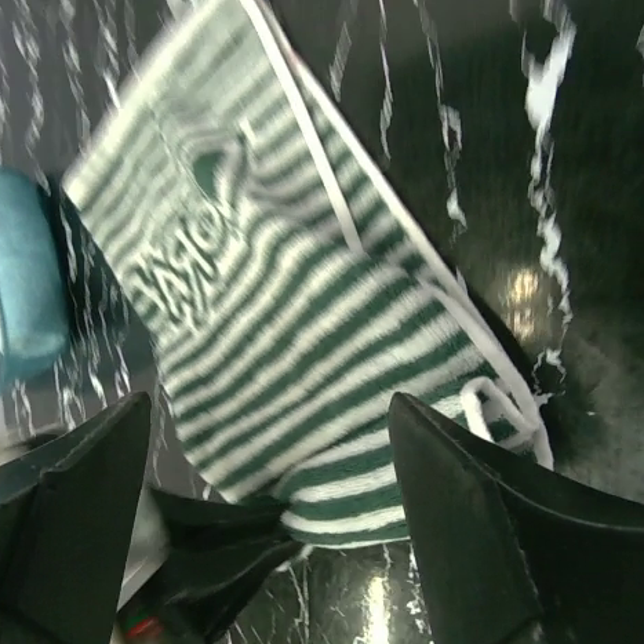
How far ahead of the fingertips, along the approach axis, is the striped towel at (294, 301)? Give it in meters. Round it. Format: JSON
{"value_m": 0.11}
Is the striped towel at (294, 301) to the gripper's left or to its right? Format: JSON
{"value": "right"}
